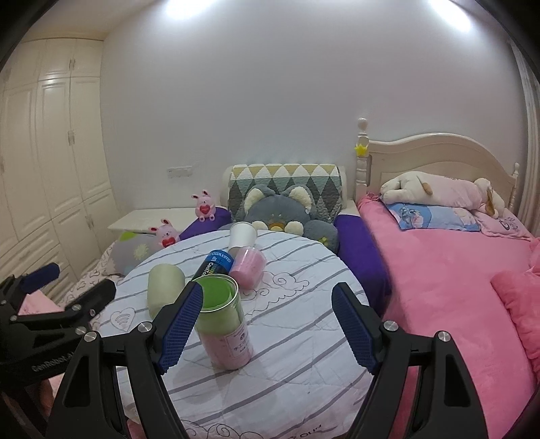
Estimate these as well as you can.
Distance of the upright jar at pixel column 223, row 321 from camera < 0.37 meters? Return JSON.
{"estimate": true}

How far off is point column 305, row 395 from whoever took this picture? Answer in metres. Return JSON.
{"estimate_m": 0.203}

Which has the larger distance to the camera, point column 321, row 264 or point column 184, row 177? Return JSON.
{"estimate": "point column 184, row 177"}

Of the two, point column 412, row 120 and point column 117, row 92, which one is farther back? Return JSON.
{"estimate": "point column 117, row 92"}

